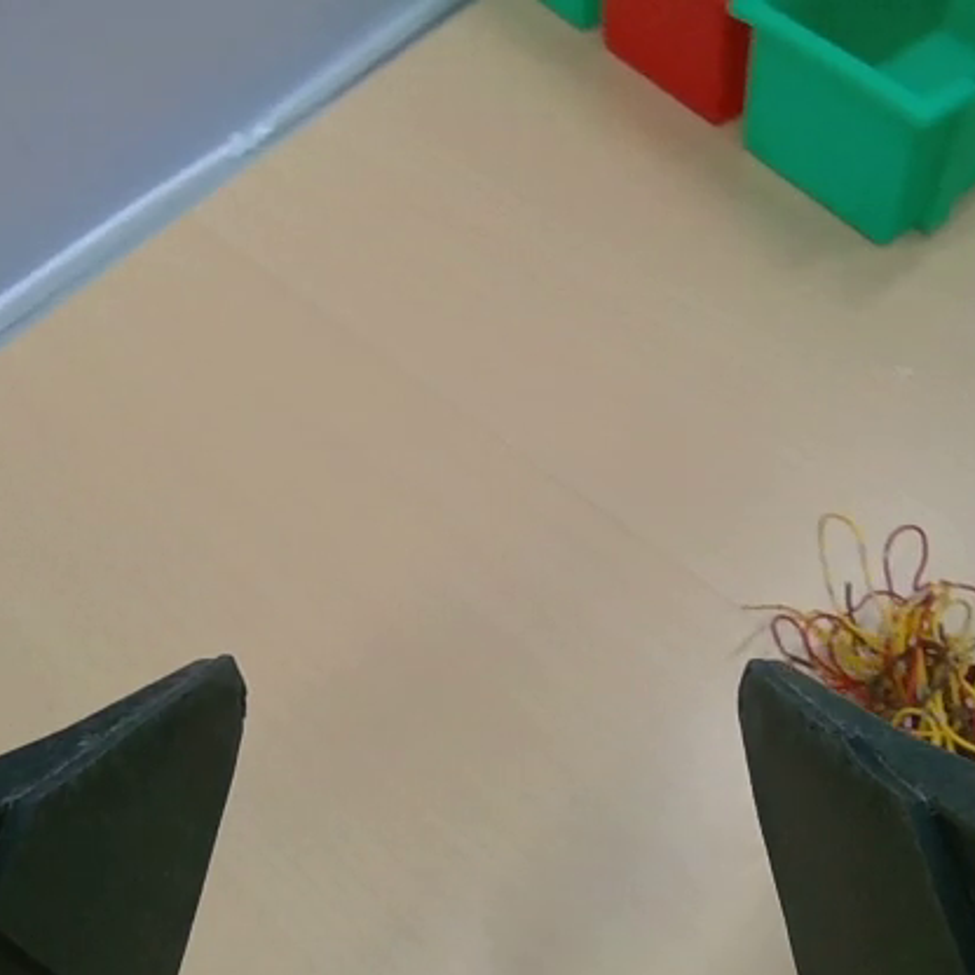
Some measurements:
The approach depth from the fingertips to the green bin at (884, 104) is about 31 centimeters.
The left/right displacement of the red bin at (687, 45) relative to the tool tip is 9 centimeters right.
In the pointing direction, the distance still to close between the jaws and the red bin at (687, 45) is 43 centimeters.
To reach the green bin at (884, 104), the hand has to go right.
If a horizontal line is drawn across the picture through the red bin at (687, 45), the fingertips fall below it.
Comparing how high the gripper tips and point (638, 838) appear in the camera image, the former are higher.
